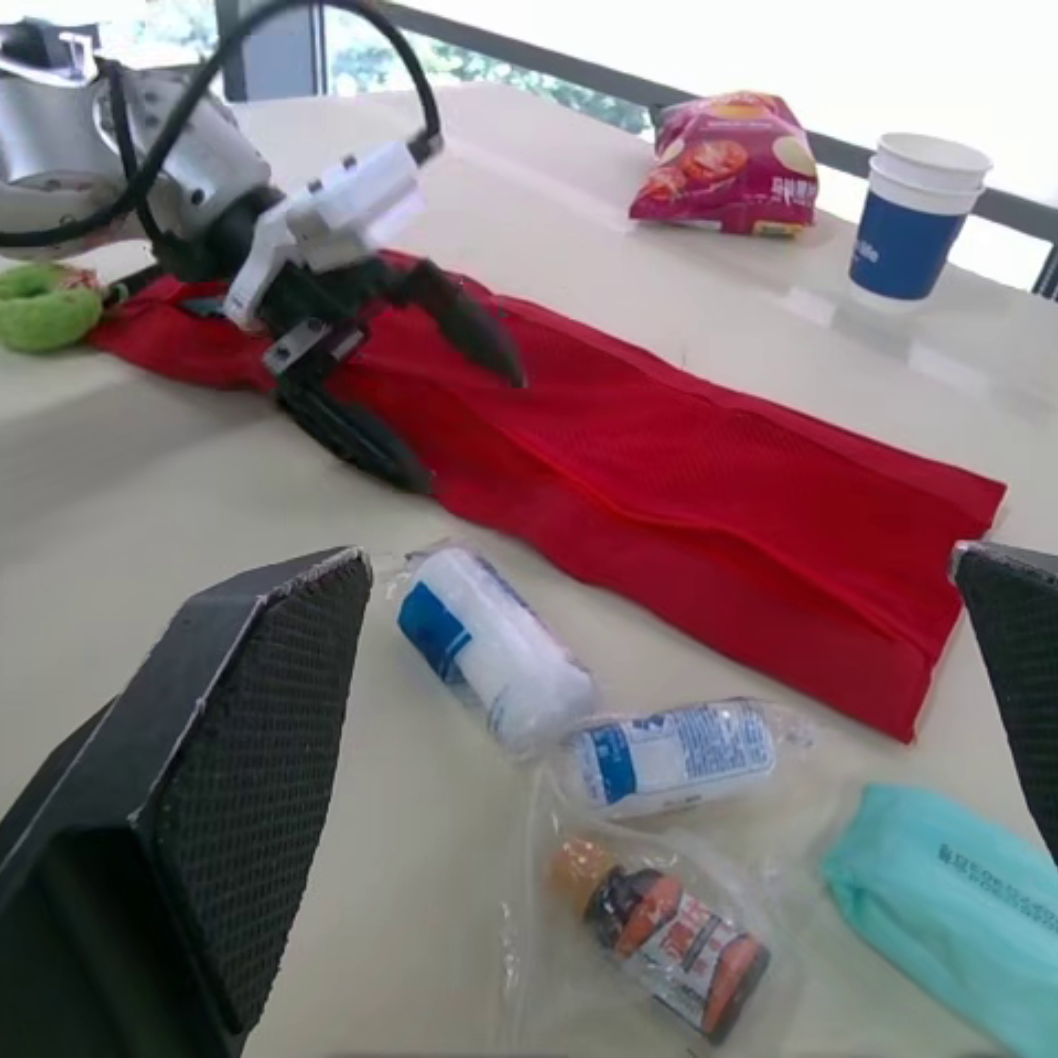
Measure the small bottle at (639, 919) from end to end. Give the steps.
Actual size ≈ 6.3 cm
Opposite edges: (556, 856), (745, 999)
Apparent size = √((745 - 556)² + (999 - 856)²) = 237 px
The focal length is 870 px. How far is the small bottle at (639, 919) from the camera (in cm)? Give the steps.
Distance = focal length × actual size / apparent size = 870 × 6.3 / 237 = 23.1 cm
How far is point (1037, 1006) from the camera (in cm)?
22.3
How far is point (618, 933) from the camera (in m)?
0.23
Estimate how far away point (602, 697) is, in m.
0.30
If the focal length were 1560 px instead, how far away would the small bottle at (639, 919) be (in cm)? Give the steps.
Distance = focal length × actual size / apparent size = 1560 × 6.3 / 237 = 41.5 cm
